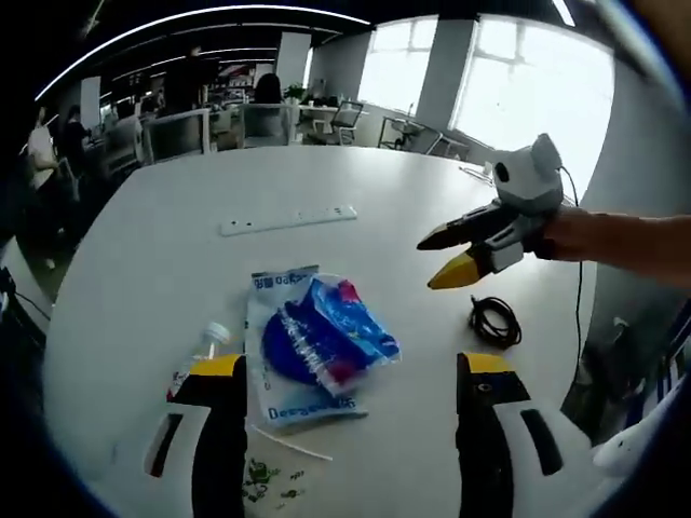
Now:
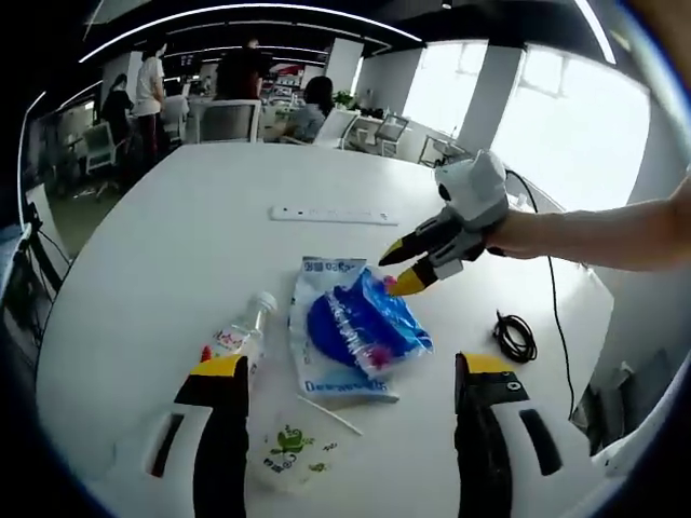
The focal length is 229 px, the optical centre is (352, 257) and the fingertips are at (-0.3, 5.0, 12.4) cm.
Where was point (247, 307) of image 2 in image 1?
[201, 340]
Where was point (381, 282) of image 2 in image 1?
[336, 289]
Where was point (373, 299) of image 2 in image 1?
[325, 311]
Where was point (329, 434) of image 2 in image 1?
[295, 463]
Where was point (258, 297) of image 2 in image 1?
[209, 329]
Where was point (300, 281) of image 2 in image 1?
[252, 300]
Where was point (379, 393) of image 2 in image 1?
[345, 411]
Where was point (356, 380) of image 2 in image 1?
[320, 400]
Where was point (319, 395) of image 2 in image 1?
[282, 422]
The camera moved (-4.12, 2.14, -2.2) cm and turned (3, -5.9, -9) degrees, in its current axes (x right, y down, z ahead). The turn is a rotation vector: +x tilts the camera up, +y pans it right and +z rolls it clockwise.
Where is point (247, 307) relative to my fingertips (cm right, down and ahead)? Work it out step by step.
Match in image 1: (201, 340)
Lens distortion: too large to triangulate
Estimated depth ≈ 22.6 cm
Right of the camera ≈ -11.3 cm
Down from the camera ≈ 5.4 cm
From the fingertips = (right, down, depth) − fingertips = (-11.3, 5.4, 22.6) − (-0.3, 5.0, 12.4) = (-11.0, 0.4, 10.2) cm
Would the fingertips close on that exact spot? no
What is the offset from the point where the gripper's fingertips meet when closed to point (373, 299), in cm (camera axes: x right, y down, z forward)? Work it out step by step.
Match in image 1: (325, 311)
Lens distortion: small
Corrected for the turn = (325, 311) rotated by (-3, 5.9, 9) degrees = (339, 320)
Disparity in x = 339 − 373 = -34 px
Pixels from centre = 339 − 352 = -13 px
Depth = (focal length × move right − pixels from centre × move ahead) / disparity = (229 × (-4.12) − (-13) × (-2.2)) / (-34) = (-943.48 − 28.6) / (-34) = -972.08 / (-34) = 28.6 cm
Right of the camera ≈ 2.7 cm
Down from the camera ≈ 5.4 cm
From the fingertips = (right, down, depth) − fingertips = (2.7, 5.4, 28.6) − (-0.3, 5.0, 12.4) = (3.0, 0.4, 16.2) cm
Would the fingertips close on that exact spot? no
